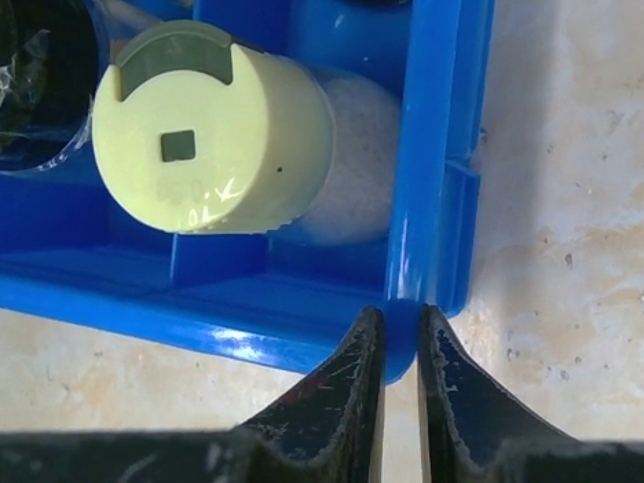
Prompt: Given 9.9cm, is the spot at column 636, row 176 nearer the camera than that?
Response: No

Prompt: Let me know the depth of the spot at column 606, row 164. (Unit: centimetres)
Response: Approximately 19.9cm

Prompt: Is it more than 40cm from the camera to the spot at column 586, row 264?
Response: No

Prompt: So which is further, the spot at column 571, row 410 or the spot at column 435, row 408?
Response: The spot at column 571, row 410

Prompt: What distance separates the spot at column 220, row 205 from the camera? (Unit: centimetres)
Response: Approximately 13.5cm

